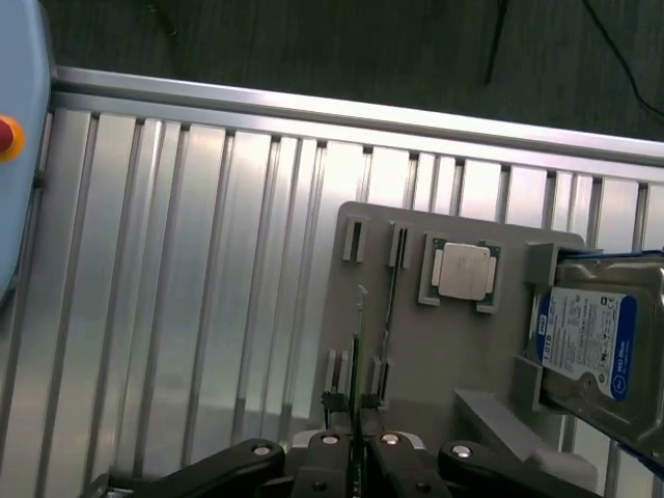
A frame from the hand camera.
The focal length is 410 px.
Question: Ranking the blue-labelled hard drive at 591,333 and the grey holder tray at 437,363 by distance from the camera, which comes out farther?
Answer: Probably the grey holder tray.

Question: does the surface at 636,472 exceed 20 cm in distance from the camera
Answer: yes

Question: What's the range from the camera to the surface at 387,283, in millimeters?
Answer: Roughly 336 mm from the viewpoint.

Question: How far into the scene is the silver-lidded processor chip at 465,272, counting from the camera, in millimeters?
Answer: Looks like 323 mm.

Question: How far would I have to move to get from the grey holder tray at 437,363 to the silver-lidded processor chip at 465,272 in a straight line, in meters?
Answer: Looks like 0.079 m.

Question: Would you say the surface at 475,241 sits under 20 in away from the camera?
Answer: yes

